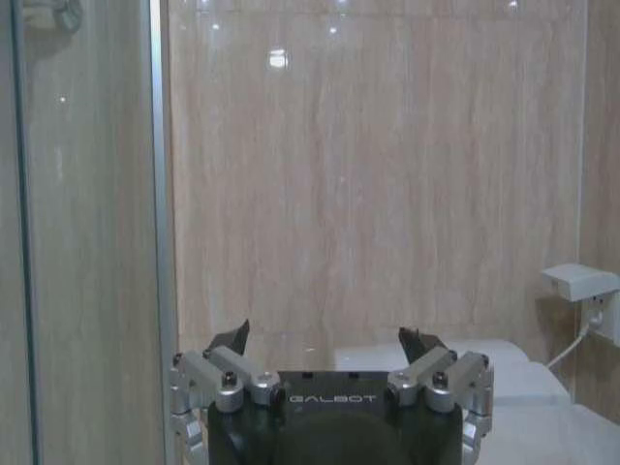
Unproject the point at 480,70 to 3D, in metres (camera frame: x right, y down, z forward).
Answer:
(0.429, -0.329, 0.804)

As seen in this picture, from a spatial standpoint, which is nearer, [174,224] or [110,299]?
[110,299]

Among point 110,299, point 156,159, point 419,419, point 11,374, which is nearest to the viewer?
point 419,419

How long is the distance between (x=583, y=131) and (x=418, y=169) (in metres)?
0.457

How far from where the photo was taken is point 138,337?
710 mm

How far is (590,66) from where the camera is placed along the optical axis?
0.811 m

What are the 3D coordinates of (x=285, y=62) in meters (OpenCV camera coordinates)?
(-0.073, -0.330, 0.776)

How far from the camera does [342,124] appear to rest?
0.788m

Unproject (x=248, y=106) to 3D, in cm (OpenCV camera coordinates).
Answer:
(-16.4, -24.9, 77.6)

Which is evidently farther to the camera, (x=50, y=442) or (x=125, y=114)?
(x=125, y=114)

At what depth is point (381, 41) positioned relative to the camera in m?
0.785

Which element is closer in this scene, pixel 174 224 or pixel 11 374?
pixel 11 374

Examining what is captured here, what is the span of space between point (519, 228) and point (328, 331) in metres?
0.549

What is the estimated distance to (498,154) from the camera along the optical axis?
0.818m

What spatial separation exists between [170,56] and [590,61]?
1072mm

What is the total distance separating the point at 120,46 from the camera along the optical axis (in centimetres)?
66.0

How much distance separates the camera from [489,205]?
824 millimetres

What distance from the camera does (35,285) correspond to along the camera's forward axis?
1.369 feet

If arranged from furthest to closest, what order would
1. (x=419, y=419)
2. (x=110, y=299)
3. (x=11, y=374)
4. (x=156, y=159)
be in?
1. (x=156, y=159)
2. (x=110, y=299)
3. (x=11, y=374)
4. (x=419, y=419)

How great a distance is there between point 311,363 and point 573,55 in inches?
36.07

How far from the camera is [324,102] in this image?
783 mm

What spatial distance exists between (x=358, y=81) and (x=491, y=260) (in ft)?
1.625

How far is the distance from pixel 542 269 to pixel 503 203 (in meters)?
0.176
